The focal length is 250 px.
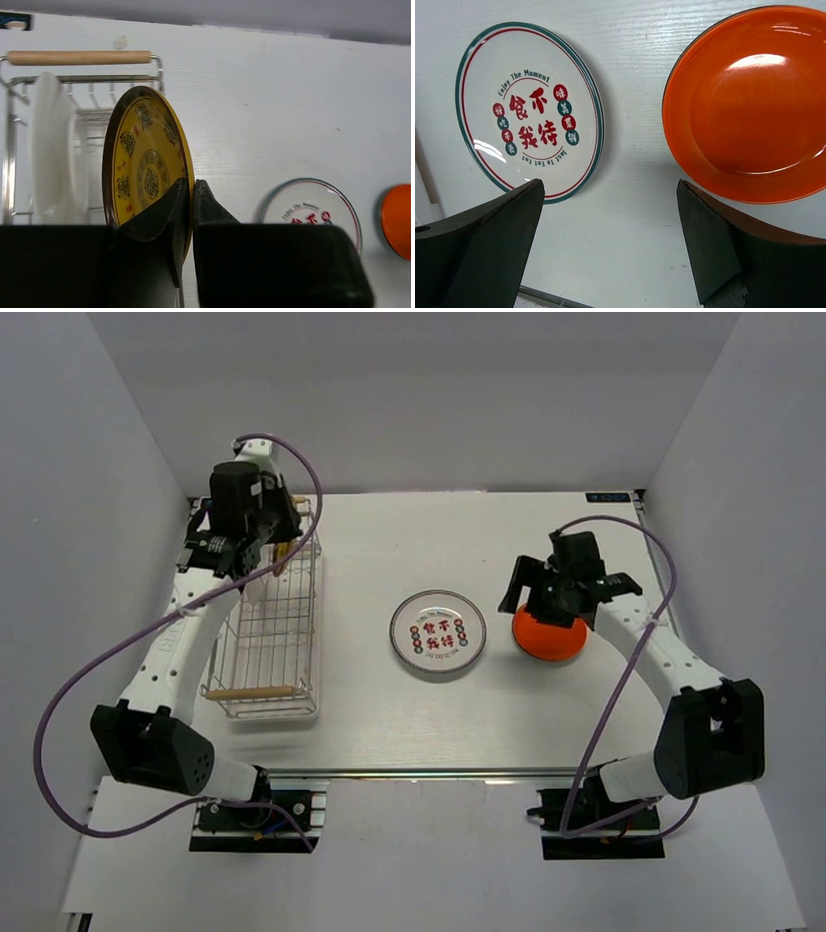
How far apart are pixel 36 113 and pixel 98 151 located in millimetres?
216

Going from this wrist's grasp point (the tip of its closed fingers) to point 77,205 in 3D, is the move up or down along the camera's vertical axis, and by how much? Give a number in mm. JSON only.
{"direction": "down", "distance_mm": 32}

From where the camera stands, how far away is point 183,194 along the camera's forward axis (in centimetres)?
11.7

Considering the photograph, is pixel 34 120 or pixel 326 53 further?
pixel 326 53

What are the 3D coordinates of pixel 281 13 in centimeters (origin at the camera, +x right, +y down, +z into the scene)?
(16.4, -29.0, 50.8)

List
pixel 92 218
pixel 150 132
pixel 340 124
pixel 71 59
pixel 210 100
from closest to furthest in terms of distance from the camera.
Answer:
pixel 150 132 → pixel 71 59 → pixel 92 218 → pixel 210 100 → pixel 340 124

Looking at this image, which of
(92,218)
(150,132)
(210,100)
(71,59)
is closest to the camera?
(150,132)

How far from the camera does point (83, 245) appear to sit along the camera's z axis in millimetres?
33

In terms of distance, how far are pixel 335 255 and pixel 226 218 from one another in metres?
0.06

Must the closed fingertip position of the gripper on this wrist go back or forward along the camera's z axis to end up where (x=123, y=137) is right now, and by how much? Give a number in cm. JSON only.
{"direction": "forward", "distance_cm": 7.0}

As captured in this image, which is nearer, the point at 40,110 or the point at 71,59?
the point at 40,110

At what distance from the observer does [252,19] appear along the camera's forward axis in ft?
1.70

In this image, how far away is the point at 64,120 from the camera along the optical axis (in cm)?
24.0

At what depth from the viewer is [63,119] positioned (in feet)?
0.78

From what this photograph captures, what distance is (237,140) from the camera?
475mm

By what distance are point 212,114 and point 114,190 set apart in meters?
0.29

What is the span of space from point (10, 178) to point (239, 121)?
363 millimetres

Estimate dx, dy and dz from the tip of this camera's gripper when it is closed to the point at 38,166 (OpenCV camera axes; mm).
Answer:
(-118, -9, 41)

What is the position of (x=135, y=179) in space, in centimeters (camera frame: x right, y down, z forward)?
(-5.6, 2.0, 21.5)

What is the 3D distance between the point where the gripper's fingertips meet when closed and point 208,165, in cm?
30.6

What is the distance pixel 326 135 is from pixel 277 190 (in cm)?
16.4

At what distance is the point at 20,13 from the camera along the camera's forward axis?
0.45m

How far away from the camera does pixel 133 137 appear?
0.691 feet

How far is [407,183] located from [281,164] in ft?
0.96

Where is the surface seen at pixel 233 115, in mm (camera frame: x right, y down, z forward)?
(63, -79, 485)

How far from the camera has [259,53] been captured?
525 mm

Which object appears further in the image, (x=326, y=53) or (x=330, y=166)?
(x=326, y=53)
